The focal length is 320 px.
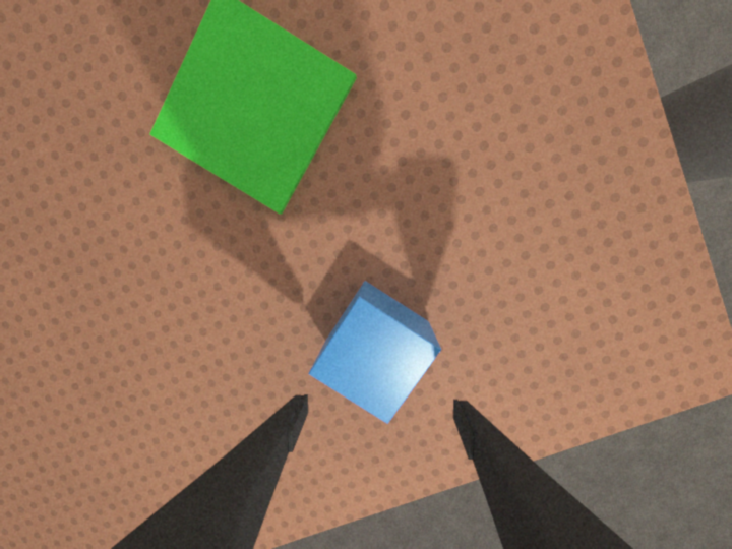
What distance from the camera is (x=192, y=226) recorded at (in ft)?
0.70

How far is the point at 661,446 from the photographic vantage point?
3.332ft

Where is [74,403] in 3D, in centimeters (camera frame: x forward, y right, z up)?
(23.7, -21.3, -9.4)

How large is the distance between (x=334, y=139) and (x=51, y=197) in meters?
0.19

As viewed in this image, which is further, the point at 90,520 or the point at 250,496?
the point at 90,520

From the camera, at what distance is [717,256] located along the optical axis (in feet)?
3.03

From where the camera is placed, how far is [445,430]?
0.731 feet

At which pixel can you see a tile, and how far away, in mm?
(251, 103), 194 mm

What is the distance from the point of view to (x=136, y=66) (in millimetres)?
200

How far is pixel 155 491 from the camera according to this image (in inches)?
9.59

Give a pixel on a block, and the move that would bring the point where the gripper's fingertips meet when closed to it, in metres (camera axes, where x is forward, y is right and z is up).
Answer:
(376, 353), offset (0.019, -0.001, 0.019)

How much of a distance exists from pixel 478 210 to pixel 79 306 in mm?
277

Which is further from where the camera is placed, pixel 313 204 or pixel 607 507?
pixel 607 507

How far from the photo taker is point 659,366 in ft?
0.68

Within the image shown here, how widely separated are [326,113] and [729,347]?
289 mm

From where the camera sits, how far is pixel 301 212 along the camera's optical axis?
0.679 feet

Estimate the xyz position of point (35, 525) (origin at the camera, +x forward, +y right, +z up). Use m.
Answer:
(0.254, -0.260, -0.197)

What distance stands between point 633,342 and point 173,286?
30.3 cm
